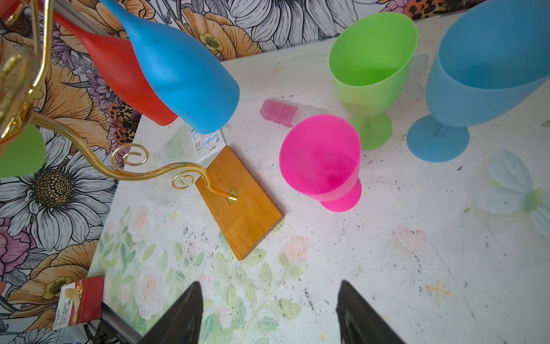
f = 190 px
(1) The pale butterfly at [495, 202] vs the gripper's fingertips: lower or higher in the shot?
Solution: In the shot, the pale butterfly at [495, 202] appears higher than the gripper's fingertips.
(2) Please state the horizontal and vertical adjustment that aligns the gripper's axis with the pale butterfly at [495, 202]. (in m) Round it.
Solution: Go 0.29 m to the right and 0.05 m down.
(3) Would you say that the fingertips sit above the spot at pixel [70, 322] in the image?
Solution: Yes.
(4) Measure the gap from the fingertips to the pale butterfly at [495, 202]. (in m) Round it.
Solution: I estimate 0.34 m.
